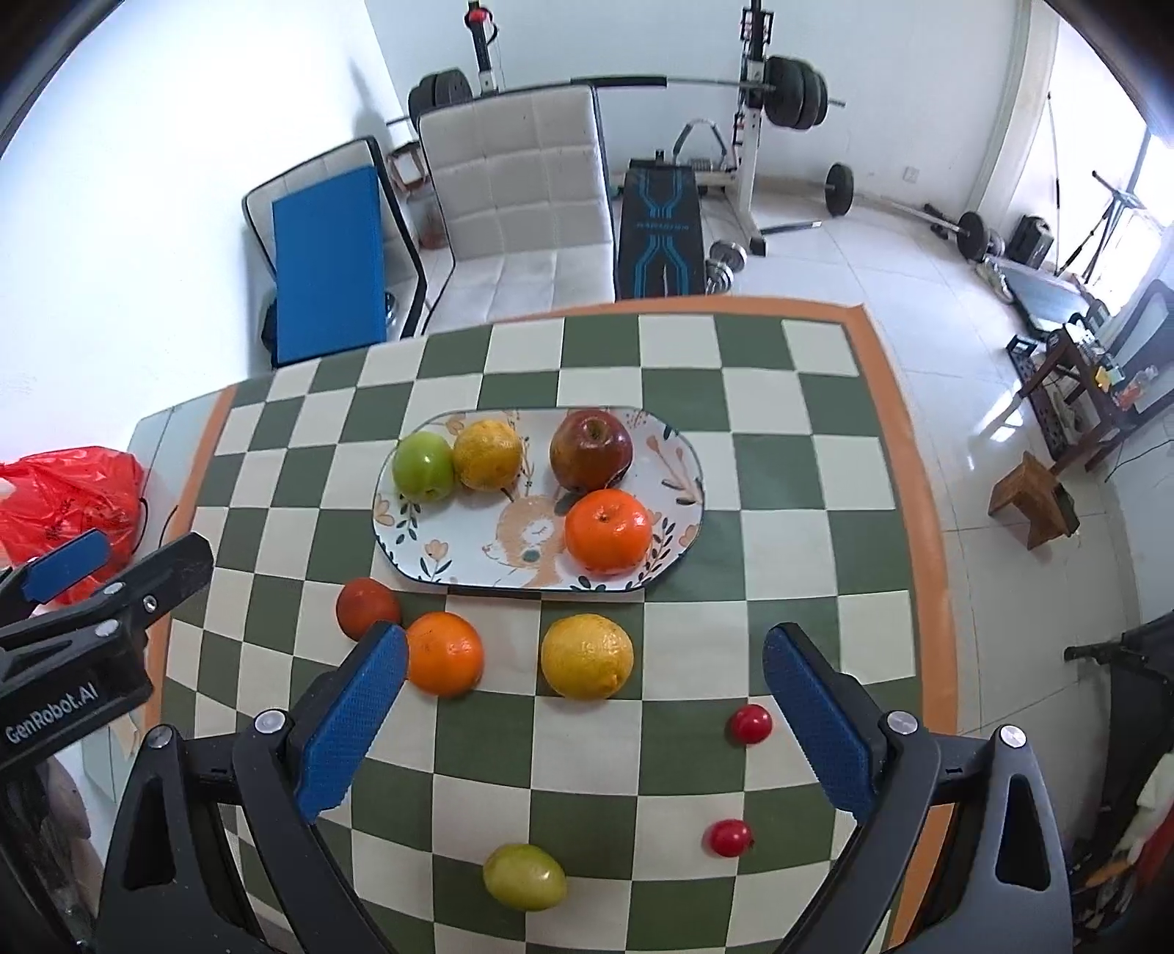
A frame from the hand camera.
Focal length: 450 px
* **the plate distance to camera:** 36 cm
* **spatial distance the large yellow citrus at pixel <585, 650> to the small orange at pixel <446, 657>:** 10 cm
* **the large yellow citrus at pixel <585, 650> grip opening:** 6 cm
* **measured depth of the small orange at pixel <446, 657>:** 28 cm
